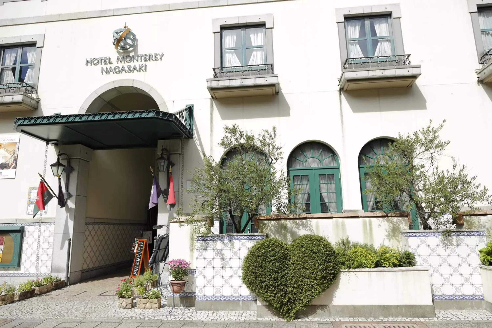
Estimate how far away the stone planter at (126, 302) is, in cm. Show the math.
Edge pixels: (117, 302), (132, 302)
True size ≈ 35.4 cm
Size in the image = 132 − 117 = 15 px
Focal length ≈ 330 px
Distance = focal length × true size ÷ size in the image = 330 × 35.4 ÷ 15 = 778.8 cm
